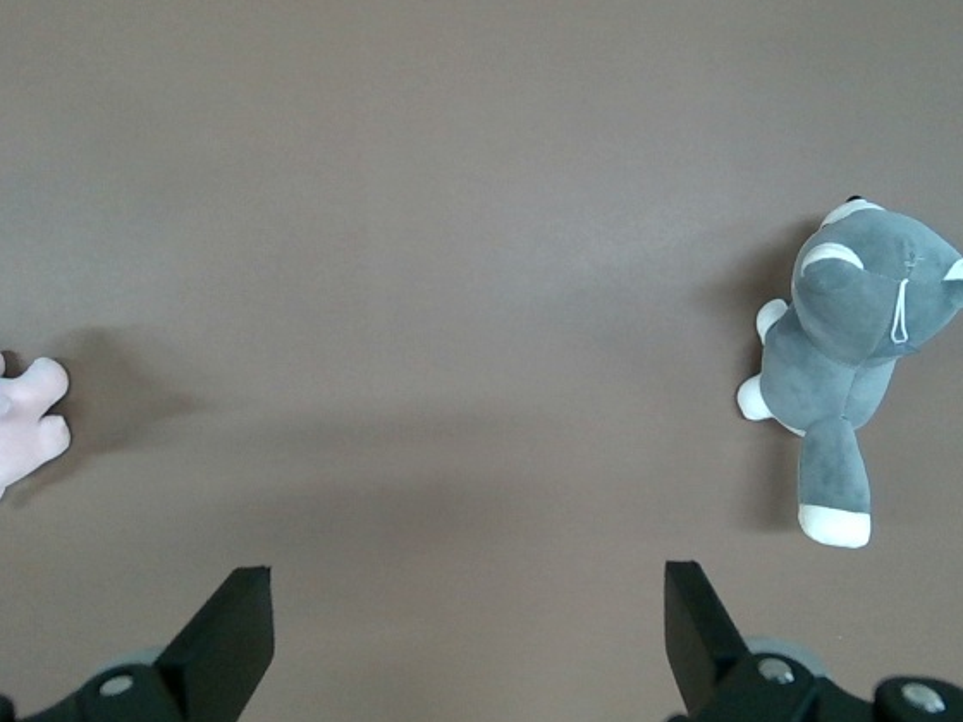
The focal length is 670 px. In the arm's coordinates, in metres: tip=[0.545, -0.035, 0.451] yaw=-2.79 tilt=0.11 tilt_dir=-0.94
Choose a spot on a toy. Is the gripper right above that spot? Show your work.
Toy: pixel (877, 282)
Spot straight below the gripper: (511, 390)
Error right in the image ~ 0.262 m
Error up in the image ~ 0.088 m
Image right, in the arm's axes = (cos(yaw), sin(yaw)) = (cos(-2.79), sin(-2.79)) = (-0.939, -0.344)
Image up, in the arm's axes = (-sin(yaw), cos(yaw)) = (0.344, -0.939)
Move = error right * image right + error up * image up = 0.262 * (-0.939, -0.344) + 0.088 * (0.344, -0.939) = (-0.216, -0.173) m
Target = tip + move = (0.545, -0.035) + (-0.216, -0.173) = (0.329, -0.208) m
Length of the move = sqrt((-0.216)**2 + (-0.173)**2) = 0.277 m
Lined up (within 0.02 m)? 0.277 >= 0.02, so no
